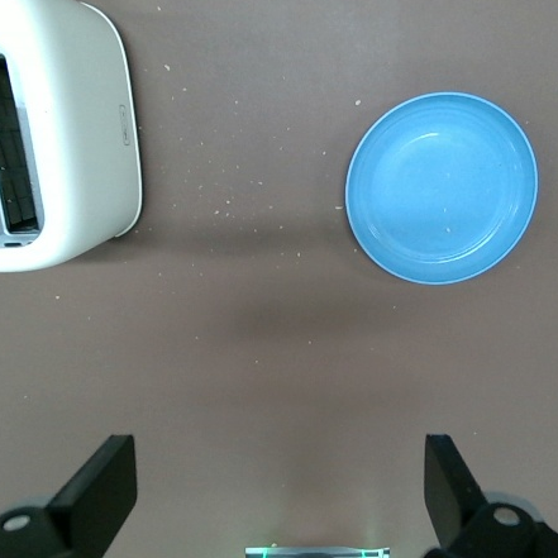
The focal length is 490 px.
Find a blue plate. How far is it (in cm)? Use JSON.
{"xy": [442, 172], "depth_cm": 51.7}
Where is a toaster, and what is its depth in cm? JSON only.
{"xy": [34, 58], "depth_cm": 34.4}
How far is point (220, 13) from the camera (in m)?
0.481
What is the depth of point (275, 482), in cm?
63.1
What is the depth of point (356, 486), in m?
0.631
